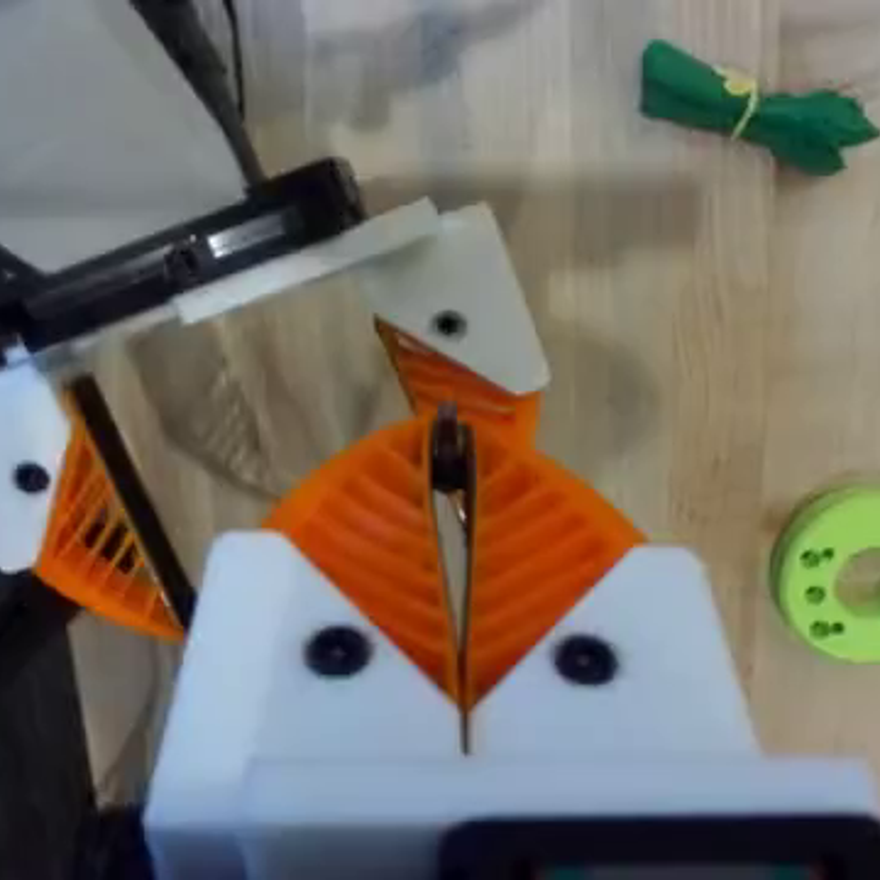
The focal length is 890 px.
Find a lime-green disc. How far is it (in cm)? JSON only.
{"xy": [864, 517], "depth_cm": 42.5}
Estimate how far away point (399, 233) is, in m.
0.229
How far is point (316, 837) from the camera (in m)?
0.105
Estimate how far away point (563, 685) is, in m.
0.136
